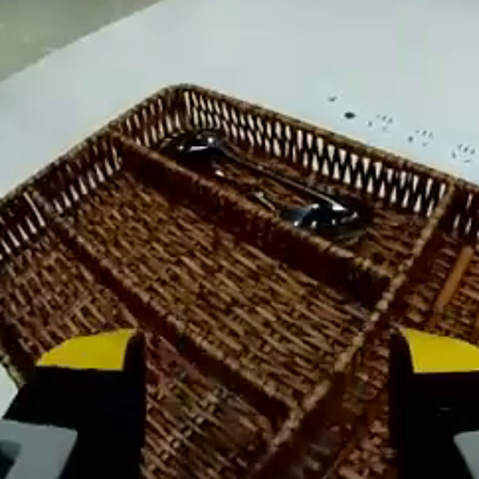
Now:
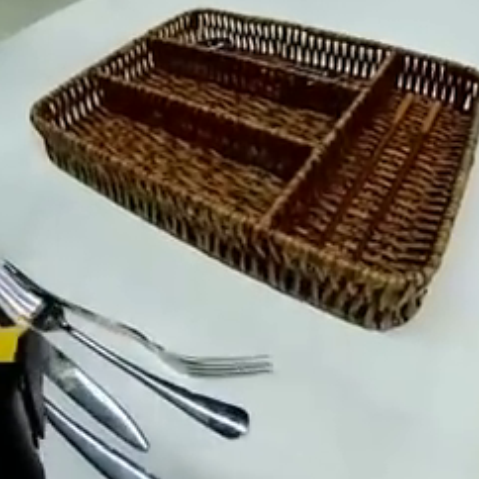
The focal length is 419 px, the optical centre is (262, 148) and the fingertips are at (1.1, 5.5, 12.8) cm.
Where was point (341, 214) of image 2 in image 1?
[327, 476]
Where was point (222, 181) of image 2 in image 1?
[169, 395]
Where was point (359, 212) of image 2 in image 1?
[354, 475]
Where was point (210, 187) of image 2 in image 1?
[152, 402]
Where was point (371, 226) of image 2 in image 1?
out of view
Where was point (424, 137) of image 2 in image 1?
out of view
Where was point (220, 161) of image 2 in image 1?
[173, 359]
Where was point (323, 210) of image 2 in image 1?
[304, 470]
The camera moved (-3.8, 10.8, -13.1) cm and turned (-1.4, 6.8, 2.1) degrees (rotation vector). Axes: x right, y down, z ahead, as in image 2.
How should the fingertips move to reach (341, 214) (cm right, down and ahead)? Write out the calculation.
Same point in image 1: (327, 476)
Lens distortion: too large to triangulate
Estimated depth ~ 29.2 cm
Right of the camera = (x - centre x) * depth / focal length = (341 - 262) * 29.2 / 419 = 5.5 cm
Down from the camera = (y - centre y) * depth / focal length = (214 - 148) * 29.2 / 419 = 4.6 cm
From the fingertips = (right, down, depth) - fingertips = (5.5, 4.6, 29.2) - (1.1, 5.5, 12.8) = (4.4, -0.9, 16.4) cm
Between the fingers? no
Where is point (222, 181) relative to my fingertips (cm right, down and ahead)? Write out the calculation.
Same point in image 1: (169, 395)
Lens distortion: too large to triangulate
Estimated depth ~ 32.5 cm
Right of the camera = (x - centre x) * depth / focal length = (222 - 262) * 32.5 / 419 = -3.1 cm
Down from the camera = (y - centre y) * depth / focal length = (181 - 148) * 32.5 / 419 = 2.6 cm
From the fingertips = (right, down, depth) - fingertips = (-3.1, 2.6, 32.5) - (1.1, 5.5, 12.8) = (-4.2, -2.9, 19.7) cm
Between the fingers? no
